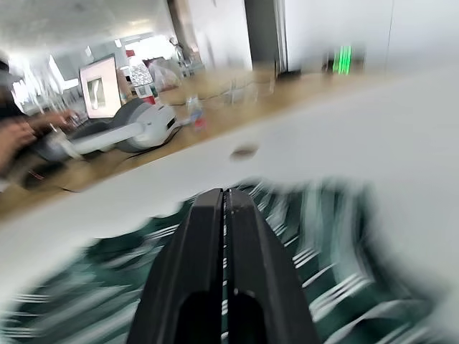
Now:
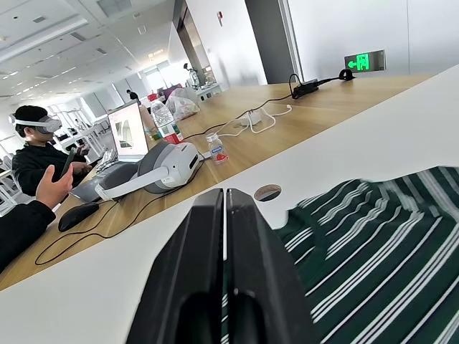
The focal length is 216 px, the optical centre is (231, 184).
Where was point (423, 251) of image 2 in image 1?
moved
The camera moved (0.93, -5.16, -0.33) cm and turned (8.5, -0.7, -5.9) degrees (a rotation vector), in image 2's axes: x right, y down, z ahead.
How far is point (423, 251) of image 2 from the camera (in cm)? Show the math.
Same point in image 1: it moved, so can't triangulate
Depth ≈ 20.6 cm
